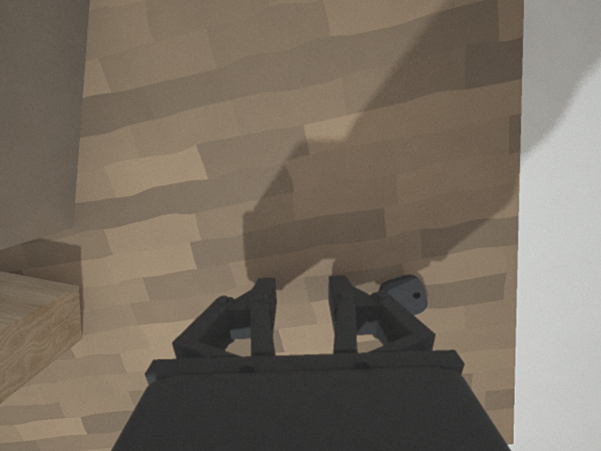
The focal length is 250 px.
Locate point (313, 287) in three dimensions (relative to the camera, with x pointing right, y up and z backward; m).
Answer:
(0.007, -0.033, -0.134)

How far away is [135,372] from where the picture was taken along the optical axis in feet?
0.51

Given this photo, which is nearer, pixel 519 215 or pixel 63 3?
pixel 63 3

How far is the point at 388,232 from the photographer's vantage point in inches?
4.91

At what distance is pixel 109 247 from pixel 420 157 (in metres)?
0.16

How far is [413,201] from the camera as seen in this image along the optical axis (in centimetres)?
12.0

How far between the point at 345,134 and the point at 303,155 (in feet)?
0.07

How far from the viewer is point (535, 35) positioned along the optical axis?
0.10 meters

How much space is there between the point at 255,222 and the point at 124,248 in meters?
0.07

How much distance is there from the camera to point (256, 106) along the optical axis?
0.369 feet

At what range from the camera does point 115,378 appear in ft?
0.52

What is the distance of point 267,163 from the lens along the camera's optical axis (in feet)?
0.39

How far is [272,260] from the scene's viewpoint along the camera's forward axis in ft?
0.43

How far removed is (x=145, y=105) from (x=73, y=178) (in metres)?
0.05

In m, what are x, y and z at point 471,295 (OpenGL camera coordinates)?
(0.089, -0.036, -0.131)

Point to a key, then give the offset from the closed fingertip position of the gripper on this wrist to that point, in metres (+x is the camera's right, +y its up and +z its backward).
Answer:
(406, 292), offset (0.053, -0.002, -0.002)
